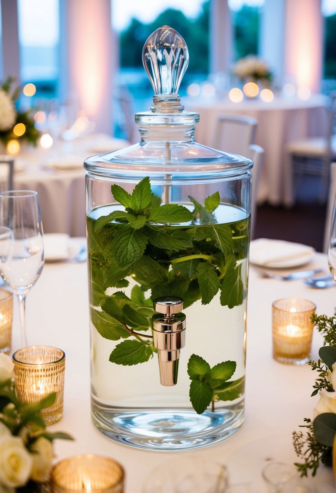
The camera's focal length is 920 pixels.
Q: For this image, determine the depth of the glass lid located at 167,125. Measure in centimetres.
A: Roughly 96.6 centimetres.
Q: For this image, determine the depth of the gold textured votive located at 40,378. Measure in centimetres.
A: Roughly 101.2 centimetres.
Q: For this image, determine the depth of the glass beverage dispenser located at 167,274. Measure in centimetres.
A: Roughly 94.3 centimetres.
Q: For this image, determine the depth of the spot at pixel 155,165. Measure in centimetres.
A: Roughly 95.3 centimetres.
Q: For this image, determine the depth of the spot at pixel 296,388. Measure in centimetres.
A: Roughly 112.5 centimetres.
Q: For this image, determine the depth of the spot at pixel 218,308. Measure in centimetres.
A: Roughly 97.7 centimetres.
